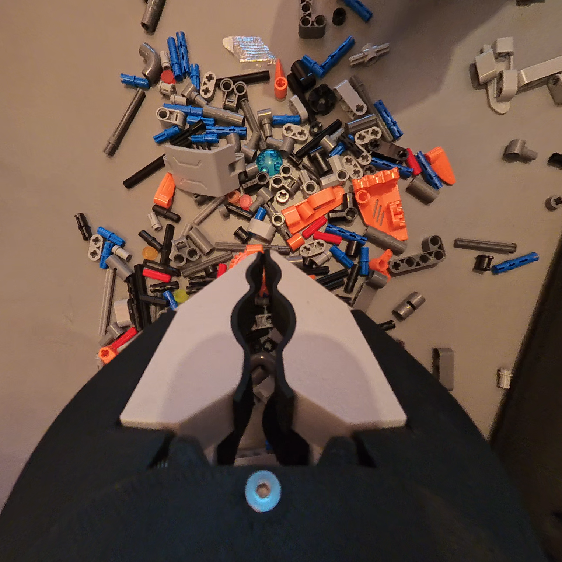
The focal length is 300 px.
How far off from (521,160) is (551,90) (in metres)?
0.04

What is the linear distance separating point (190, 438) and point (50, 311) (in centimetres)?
16.5

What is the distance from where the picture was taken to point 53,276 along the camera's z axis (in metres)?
0.17

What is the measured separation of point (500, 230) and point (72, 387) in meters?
0.27

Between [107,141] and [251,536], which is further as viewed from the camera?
[107,141]

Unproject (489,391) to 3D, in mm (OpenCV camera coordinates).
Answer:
(117, 63, 173)

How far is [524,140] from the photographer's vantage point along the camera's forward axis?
0.17 meters

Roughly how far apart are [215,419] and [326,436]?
0.03 metres

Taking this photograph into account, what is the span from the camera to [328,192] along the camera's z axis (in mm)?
168

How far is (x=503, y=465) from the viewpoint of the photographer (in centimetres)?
16.0

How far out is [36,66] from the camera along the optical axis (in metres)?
0.17

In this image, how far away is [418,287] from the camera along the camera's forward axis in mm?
175

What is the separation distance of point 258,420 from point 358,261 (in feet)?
0.35

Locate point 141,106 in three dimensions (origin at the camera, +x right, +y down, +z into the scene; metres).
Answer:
(-0.085, -0.104, 0.176)

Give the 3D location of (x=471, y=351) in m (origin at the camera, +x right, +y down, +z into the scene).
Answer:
(0.107, 0.040, 0.174)

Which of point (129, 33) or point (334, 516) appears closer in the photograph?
point (334, 516)

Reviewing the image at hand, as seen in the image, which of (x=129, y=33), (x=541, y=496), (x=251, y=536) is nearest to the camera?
(x=251, y=536)

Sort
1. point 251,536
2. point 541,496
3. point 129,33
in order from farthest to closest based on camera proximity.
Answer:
point 129,33
point 541,496
point 251,536

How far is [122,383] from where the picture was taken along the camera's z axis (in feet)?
0.23

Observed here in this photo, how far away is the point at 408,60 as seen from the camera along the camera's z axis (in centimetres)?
18.0

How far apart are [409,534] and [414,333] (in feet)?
0.46

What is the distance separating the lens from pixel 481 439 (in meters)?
0.06

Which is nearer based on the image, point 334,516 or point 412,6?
point 334,516
